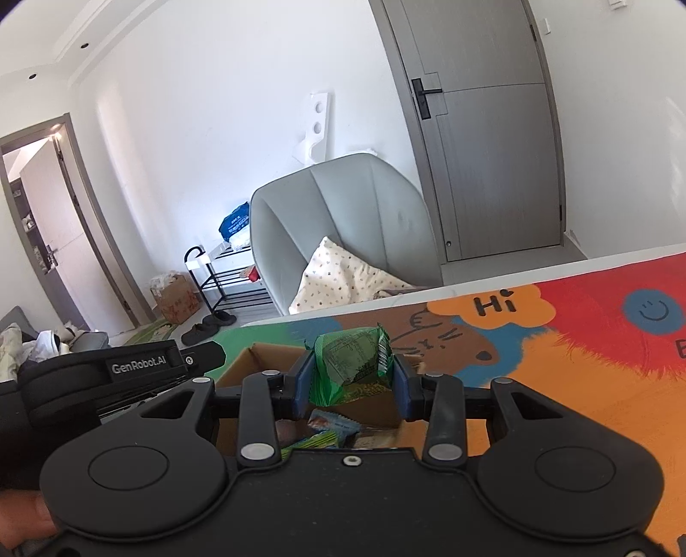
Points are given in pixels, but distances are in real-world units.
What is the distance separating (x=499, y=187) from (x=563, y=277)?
4.746 feet

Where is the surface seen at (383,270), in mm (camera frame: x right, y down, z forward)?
(83, -34, 867)

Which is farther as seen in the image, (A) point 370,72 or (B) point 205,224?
(B) point 205,224

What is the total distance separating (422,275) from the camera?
84.4 cm

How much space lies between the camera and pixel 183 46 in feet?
4.541

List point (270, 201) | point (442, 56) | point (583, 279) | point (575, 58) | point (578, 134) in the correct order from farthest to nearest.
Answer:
point (442, 56) > point (578, 134) > point (575, 58) > point (270, 201) > point (583, 279)

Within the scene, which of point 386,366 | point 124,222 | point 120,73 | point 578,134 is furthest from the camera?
point 124,222

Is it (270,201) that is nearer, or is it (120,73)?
(270,201)

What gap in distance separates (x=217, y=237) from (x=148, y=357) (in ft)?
7.104

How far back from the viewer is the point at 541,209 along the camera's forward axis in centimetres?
161.1

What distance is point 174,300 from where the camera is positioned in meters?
2.160

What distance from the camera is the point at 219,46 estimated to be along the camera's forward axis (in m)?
1.384

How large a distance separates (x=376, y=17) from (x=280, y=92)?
0.671m

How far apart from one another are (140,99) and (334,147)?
1.479 metres

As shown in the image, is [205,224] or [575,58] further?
[205,224]

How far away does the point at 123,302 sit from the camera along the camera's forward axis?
2.260 metres

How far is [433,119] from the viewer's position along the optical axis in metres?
1.480

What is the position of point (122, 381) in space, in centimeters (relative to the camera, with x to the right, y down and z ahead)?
(-8.8, 3.8, 9.5)

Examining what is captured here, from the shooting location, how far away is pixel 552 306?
32.7cm

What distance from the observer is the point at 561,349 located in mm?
270

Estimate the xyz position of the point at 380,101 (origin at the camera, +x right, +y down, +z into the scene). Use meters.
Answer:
(0.148, -0.945, 1.476)

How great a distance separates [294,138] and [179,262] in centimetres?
135.8

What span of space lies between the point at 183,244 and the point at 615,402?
98.21 inches
